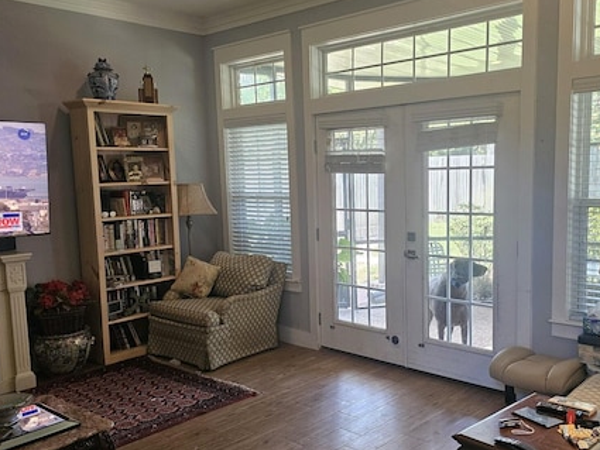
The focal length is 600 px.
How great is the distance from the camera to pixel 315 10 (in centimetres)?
494

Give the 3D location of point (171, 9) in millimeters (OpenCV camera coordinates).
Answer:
(-1149, -1945, 5544)

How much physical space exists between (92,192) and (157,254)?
0.84m

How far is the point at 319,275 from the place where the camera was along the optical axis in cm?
516

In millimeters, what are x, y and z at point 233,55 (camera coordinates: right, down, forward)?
(-611, -1577, 5680)

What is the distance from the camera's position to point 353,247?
4899 millimetres

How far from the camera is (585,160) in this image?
11.5 feet

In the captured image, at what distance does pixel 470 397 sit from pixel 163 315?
102 inches

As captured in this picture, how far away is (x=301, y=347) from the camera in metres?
5.31

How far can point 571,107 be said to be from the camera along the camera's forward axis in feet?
11.5

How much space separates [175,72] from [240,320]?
2470 millimetres

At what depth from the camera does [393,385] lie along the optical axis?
14.0 feet

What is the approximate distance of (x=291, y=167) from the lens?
17.3 feet

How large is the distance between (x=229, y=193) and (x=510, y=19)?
3.11 metres

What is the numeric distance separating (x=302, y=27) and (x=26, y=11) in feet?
7.08

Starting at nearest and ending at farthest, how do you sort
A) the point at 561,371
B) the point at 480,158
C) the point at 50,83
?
1. the point at 561,371
2. the point at 480,158
3. the point at 50,83

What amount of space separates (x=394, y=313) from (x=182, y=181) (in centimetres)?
248

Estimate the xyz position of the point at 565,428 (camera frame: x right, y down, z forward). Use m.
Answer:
(1.01, 0.78, 2.20)

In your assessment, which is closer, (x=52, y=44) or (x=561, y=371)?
(x=561, y=371)

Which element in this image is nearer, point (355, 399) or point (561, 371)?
point (561, 371)

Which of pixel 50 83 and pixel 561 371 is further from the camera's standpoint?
pixel 50 83

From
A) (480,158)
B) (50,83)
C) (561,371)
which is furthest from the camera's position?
(50,83)

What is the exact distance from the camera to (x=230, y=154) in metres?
5.89
